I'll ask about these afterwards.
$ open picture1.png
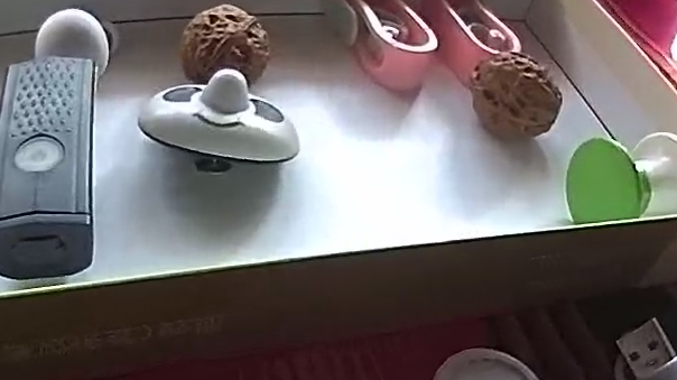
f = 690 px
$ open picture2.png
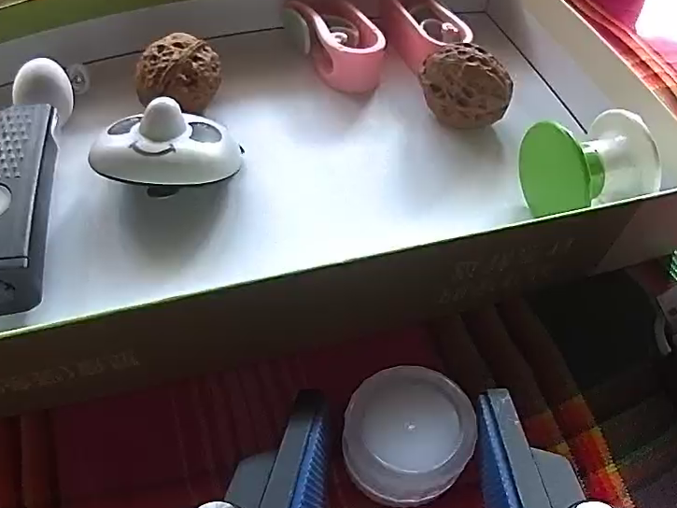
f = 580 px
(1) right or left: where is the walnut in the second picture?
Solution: right
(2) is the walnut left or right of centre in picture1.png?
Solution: right
